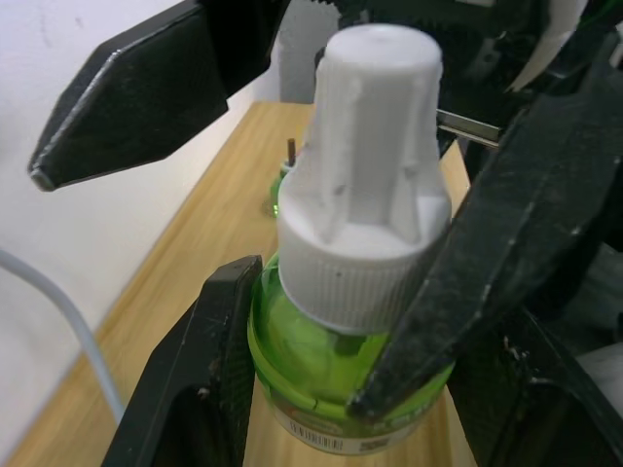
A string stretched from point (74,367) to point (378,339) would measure 0.28 metres.
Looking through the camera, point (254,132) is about 0.56 metres away.
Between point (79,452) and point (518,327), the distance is 0.27 metres.
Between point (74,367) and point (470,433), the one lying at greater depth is point (74,367).
